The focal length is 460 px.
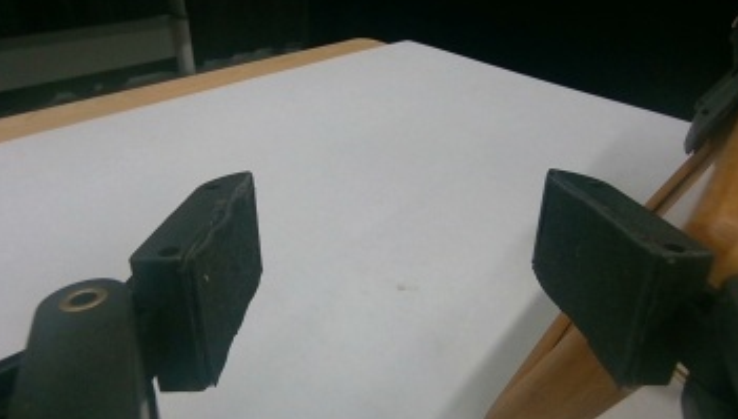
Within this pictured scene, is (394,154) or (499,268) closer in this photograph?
(499,268)

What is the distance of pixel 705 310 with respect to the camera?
0.07 meters

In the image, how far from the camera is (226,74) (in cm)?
49.4

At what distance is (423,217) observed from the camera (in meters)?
0.30

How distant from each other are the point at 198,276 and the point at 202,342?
0.037ft

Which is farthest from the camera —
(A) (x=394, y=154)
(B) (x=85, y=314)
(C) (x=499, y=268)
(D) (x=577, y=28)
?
(D) (x=577, y=28)

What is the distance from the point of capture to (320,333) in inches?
8.27

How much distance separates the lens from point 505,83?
562mm

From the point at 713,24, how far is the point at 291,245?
79.1 centimetres

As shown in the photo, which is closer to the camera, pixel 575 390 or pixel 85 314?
pixel 85 314

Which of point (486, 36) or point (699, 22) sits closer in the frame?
point (699, 22)

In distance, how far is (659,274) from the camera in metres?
0.07

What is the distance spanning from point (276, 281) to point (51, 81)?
176.3cm

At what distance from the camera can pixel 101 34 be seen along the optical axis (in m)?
1.62

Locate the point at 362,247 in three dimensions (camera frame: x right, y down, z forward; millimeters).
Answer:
(-4, 22, 266)

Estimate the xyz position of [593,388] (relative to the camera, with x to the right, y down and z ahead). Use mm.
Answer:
(61, 49, 122)

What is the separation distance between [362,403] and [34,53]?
181.9 centimetres

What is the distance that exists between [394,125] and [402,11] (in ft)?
2.91

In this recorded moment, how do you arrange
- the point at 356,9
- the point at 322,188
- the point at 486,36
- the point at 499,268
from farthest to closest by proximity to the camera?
the point at 356,9
the point at 486,36
the point at 322,188
the point at 499,268

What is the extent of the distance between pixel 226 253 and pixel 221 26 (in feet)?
6.65

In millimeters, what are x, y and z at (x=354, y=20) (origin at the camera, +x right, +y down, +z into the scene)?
(-43, -550, 1335)

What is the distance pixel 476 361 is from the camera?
20.5 centimetres

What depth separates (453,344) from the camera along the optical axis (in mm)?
213
